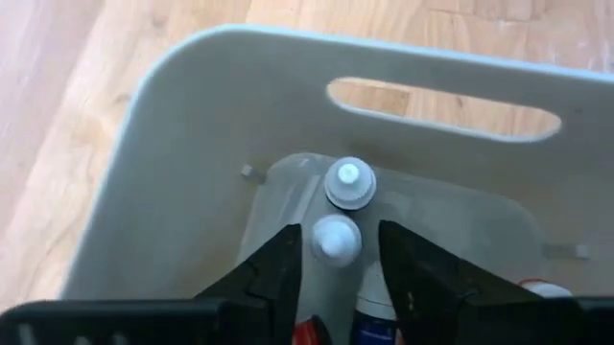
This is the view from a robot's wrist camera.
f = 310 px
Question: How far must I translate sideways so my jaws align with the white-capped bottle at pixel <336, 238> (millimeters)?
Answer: left 1 mm

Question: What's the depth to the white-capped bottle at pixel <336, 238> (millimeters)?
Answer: ~106 mm

